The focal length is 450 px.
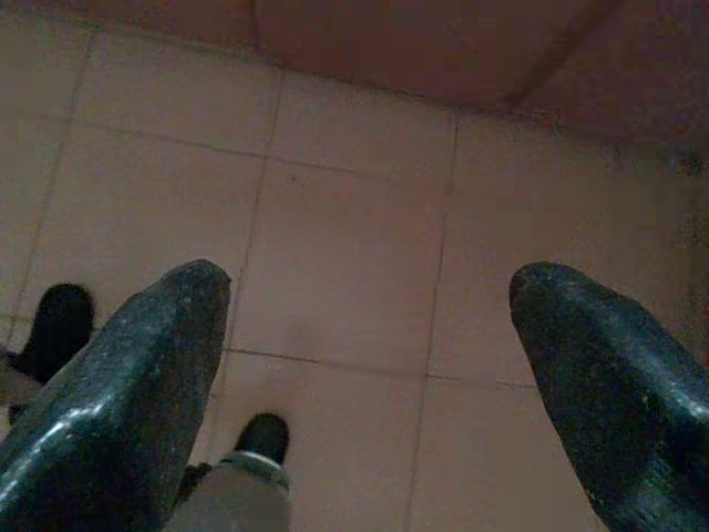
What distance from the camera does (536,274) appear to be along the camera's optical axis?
91mm

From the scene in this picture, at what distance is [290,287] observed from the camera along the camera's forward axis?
0.667 metres

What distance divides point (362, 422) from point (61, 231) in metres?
0.525

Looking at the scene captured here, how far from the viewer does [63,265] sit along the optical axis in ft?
2.098

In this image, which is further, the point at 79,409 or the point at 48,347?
the point at 48,347

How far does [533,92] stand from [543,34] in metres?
0.119

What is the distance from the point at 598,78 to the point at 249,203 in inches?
19.73

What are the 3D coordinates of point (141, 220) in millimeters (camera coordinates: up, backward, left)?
(54, -660, 319)

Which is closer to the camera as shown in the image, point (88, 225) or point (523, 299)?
point (523, 299)

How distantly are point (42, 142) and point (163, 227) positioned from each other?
226 mm

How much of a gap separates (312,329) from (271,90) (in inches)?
15.12

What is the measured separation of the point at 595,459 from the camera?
0.070 metres

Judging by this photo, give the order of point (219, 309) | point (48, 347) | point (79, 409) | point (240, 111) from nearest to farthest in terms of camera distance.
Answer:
1. point (79, 409)
2. point (219, 309)
3. point (48, 347)
4. point (240, 111)

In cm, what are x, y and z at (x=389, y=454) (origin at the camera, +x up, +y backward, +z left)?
(-29.0, -64.4, -5.1)

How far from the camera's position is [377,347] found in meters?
0.666

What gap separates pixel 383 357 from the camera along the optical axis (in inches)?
26.16

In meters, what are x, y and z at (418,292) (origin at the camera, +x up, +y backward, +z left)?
(-0.055, -0.685, -0.098)

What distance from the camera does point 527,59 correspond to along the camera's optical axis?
0.541 meters

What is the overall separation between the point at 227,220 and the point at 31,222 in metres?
0.283

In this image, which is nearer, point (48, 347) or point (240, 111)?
point (48, 347)

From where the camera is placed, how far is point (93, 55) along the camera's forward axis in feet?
2.270

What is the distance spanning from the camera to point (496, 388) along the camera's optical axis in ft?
2.207

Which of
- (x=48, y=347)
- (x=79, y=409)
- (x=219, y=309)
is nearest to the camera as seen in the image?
(x=79, y=409)
